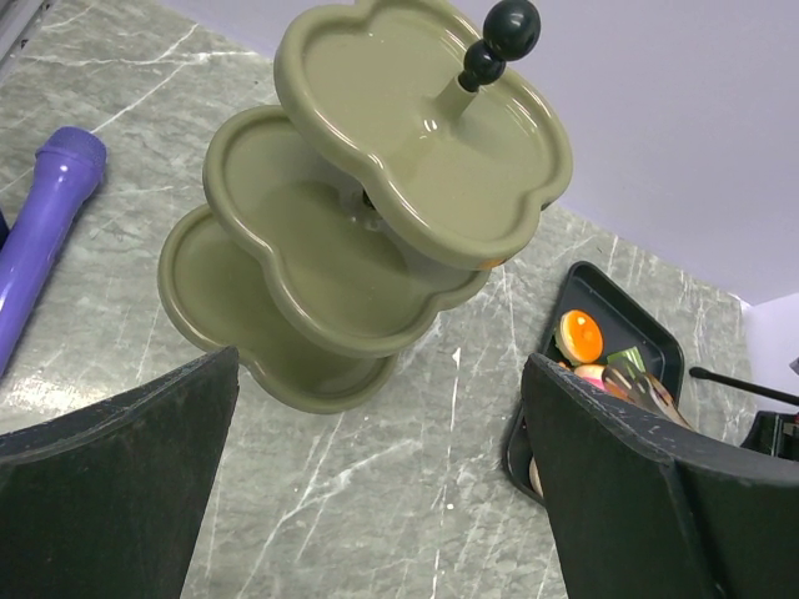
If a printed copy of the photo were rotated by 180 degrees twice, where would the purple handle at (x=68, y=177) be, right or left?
Left

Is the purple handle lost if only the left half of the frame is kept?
No

